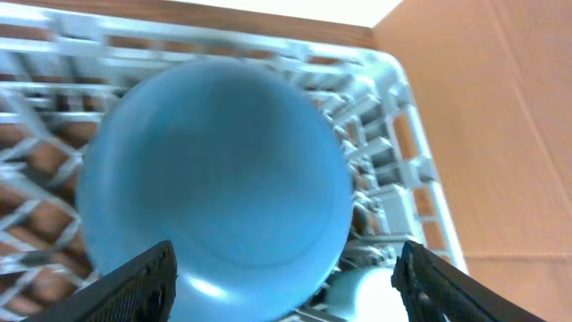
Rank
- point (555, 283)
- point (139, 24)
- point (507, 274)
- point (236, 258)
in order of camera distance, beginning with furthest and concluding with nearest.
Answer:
point (507, 274) > point (555, 283) > point (139, 24) > point (236, 258)

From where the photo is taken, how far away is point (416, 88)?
17.83 inches

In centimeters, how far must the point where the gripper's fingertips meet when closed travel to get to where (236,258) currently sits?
11.3

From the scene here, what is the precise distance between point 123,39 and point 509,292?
527mm

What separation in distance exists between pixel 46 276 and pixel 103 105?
15.3cm

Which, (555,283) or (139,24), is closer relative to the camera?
(139,24)

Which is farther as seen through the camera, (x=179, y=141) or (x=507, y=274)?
(x=507, y=274)

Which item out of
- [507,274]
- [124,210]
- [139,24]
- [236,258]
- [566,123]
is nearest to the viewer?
[124,210]

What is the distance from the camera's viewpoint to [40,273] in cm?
22.5

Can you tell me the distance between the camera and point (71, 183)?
25.2cm

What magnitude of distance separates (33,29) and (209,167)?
0.570ft

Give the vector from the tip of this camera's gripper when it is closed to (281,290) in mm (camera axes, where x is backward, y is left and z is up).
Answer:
(-115, 1, -60)

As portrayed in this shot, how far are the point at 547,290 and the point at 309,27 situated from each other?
467 mm

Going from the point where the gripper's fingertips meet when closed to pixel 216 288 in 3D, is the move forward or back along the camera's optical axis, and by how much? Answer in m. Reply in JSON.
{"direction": "forward", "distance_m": 0.093}

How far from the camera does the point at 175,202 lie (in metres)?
0.189

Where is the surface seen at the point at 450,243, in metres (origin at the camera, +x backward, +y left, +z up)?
(-0.319, -0.184, -0.093)

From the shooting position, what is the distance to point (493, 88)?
1.181 ft

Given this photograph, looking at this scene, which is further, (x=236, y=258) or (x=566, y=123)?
(x=566, y=123)

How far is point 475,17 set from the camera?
1.205 feet

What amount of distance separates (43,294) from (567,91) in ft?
1.713

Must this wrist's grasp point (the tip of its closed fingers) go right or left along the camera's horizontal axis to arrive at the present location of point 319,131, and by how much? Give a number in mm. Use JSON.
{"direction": "right", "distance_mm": 33}

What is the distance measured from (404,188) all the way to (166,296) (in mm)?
333

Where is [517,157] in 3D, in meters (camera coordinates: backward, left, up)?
(-0.348, -0.283, 0.002)

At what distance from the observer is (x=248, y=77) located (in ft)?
0.784

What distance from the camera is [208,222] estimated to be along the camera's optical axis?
195 mm

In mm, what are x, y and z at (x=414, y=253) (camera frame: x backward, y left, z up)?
(-83, -38, -27)

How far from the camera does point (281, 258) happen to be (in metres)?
0.213
